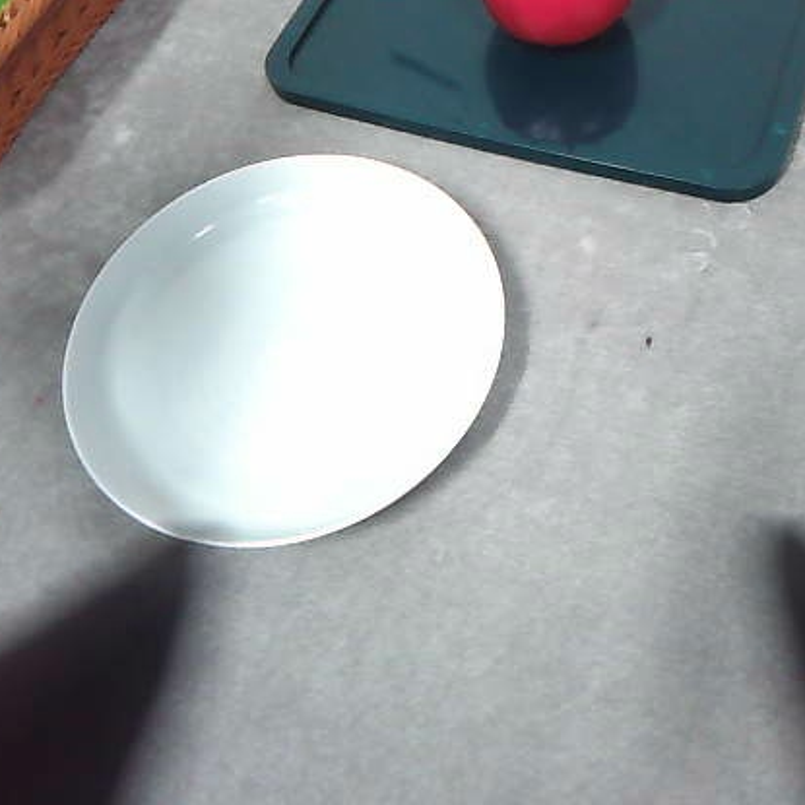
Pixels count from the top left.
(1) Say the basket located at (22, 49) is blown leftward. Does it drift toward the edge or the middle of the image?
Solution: The edge.
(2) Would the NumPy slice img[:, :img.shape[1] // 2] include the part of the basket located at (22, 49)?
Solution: Yes.
